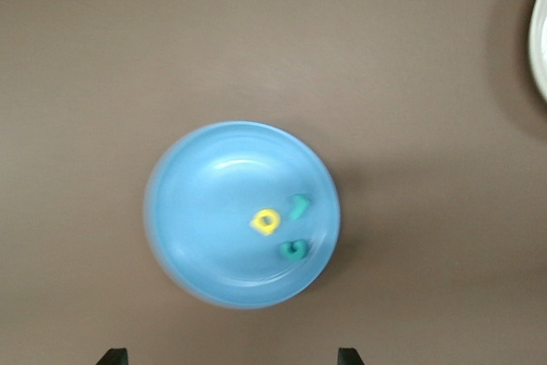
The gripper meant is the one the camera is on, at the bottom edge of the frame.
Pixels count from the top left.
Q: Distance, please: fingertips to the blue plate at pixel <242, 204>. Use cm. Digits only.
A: 23.0
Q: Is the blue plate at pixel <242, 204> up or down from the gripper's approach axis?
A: up
